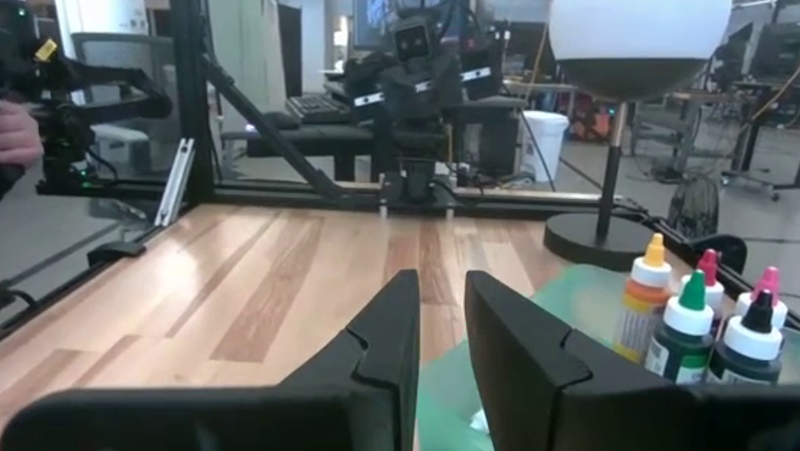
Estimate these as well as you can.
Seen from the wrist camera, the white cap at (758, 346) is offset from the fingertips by 20.9 cm right.
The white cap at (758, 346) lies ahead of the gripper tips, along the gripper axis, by 13.8 cm.
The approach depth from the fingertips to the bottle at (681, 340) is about 16.2 cm.
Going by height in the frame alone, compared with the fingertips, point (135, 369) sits lower.
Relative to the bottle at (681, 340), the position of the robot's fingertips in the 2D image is higher.
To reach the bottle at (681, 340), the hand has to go right.
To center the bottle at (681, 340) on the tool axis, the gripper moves 17.8 cm right and 13.5 cm down.
